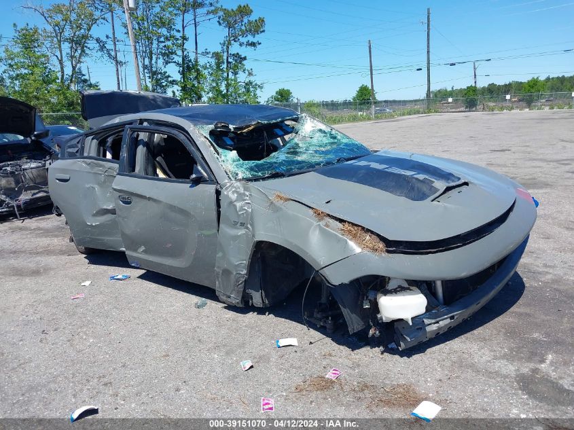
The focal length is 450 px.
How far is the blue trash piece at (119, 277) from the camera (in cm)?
488.3
